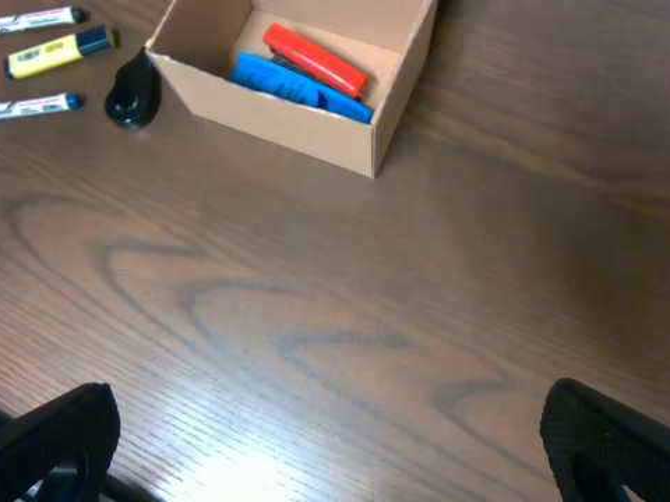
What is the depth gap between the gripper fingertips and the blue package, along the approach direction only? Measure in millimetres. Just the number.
370

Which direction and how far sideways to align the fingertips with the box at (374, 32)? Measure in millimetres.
right by 43

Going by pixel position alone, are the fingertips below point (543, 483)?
no

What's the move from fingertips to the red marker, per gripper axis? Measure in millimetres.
left by 8; up by 56; forward by 359

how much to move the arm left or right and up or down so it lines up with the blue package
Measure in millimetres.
left by 62; up by 45

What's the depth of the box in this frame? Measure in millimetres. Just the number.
424

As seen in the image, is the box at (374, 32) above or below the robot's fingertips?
above

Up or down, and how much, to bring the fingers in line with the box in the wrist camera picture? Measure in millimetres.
up by 80

